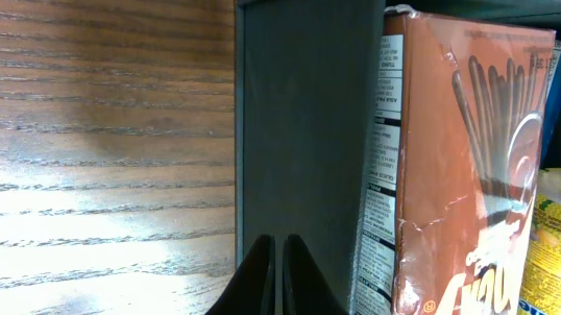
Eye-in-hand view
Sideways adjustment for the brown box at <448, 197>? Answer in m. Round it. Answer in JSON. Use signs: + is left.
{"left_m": -0.04}

